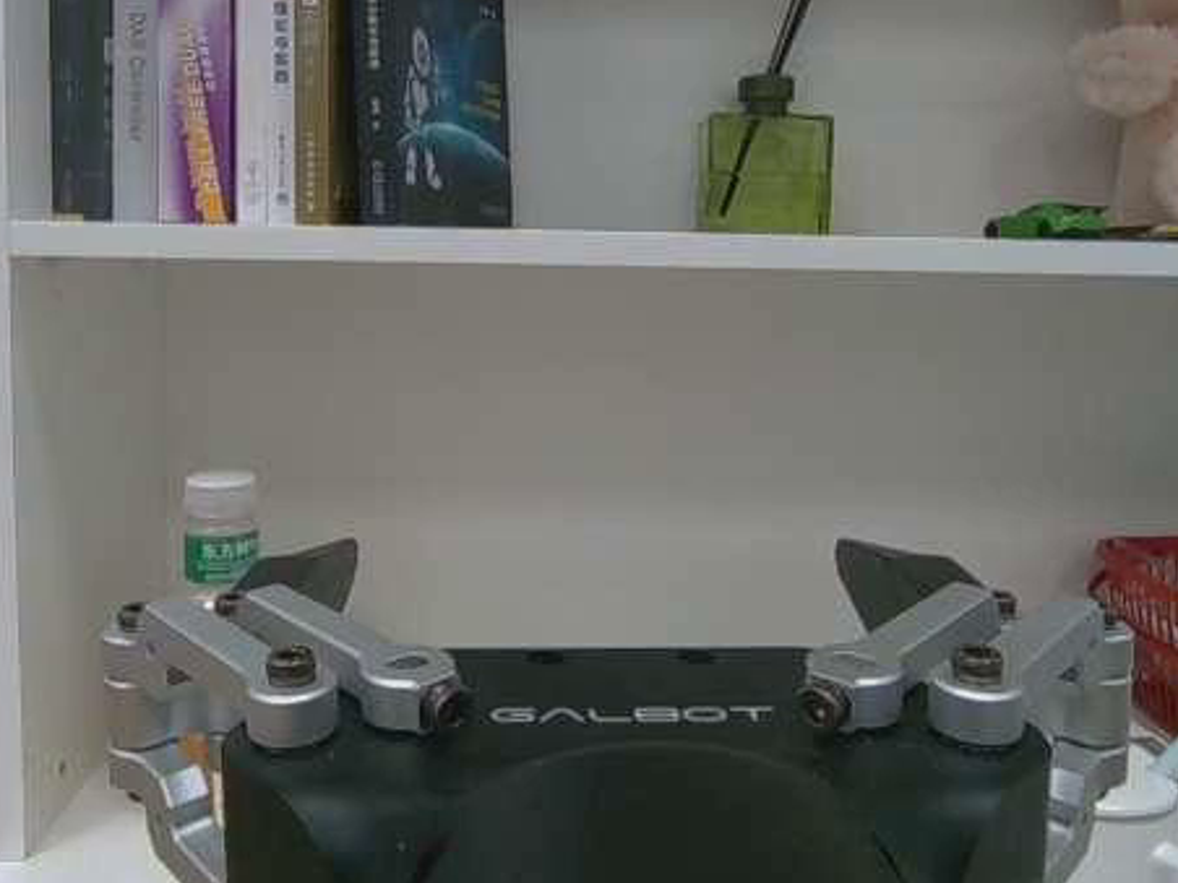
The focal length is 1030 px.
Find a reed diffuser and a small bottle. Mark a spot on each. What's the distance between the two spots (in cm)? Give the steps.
Reed diffuser: pixel (764, 178), depth: about 73.6 cm
Small bottle: pixel (220, 498), depth: about 56.1 cm
Difference in the image plane: about 39.0 cm
Depth difference = 73.6 - 56.1 = 17.5 cm
Total distance = sqrt(difference in the image plane^2 + depth difference^2) = sqrt(39.0^2 + 17.5^2) = 42.7 cm
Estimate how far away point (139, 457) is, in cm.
71.6
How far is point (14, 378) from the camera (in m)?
0.528
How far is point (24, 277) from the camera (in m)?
0.540
